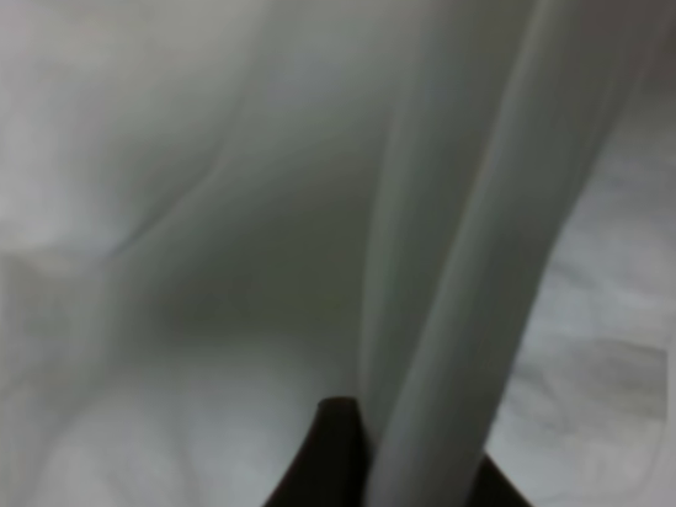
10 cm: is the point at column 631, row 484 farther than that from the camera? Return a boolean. true
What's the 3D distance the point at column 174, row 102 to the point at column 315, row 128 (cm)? 3.7 cm
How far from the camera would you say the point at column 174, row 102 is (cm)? 19.3 cm
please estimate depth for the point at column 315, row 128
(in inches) 7.5 in
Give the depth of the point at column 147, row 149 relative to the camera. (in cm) 19.5 cm
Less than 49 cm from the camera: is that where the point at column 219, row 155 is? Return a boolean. true
